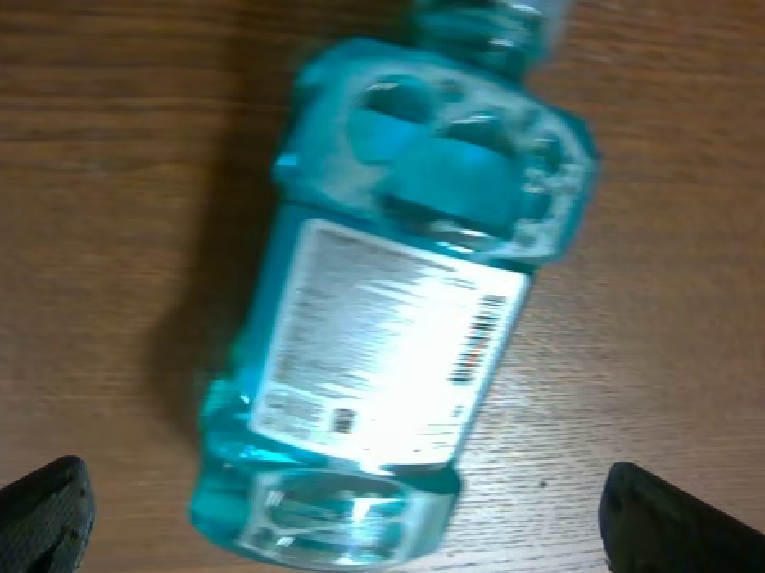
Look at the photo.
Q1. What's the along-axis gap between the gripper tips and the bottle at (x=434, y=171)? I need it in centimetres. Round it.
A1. approx. 5 cm

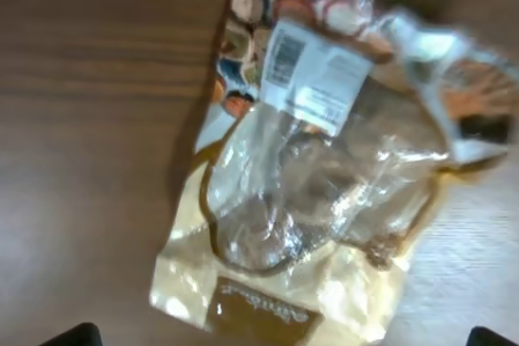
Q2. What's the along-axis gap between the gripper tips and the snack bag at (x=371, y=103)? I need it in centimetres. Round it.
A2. approx. 11 cm

